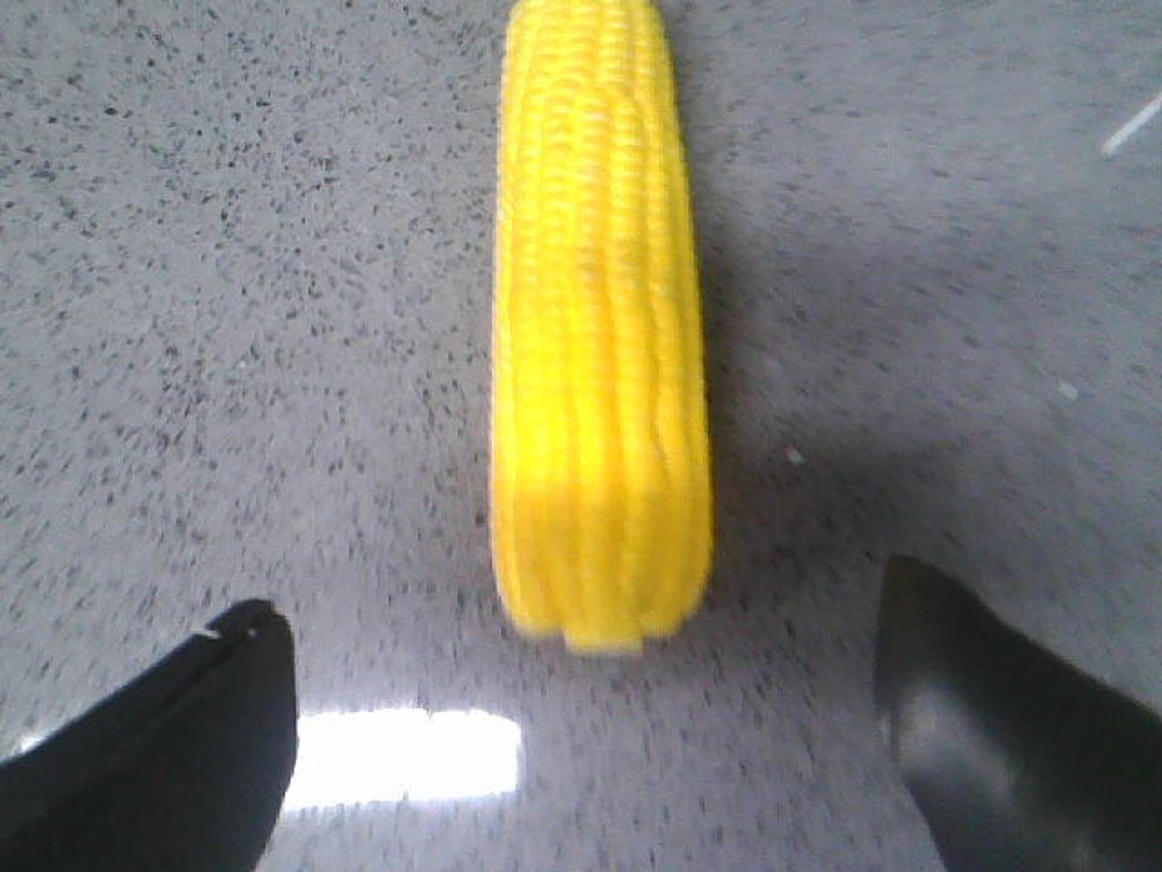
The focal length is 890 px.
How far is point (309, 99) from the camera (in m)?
0.246
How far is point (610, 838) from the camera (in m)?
0.220
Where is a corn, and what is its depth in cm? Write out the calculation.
Pixel: (603, 522)
Endpoints: (494, 326), (699, 326)
Size in the image = 699 - 494 = 205 px
Physical size: about 4.6 cm
Distance = focal length * physical size / size in the image = 890 * 4.6 / 205 = 20.0 cm
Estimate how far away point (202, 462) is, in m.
0.231
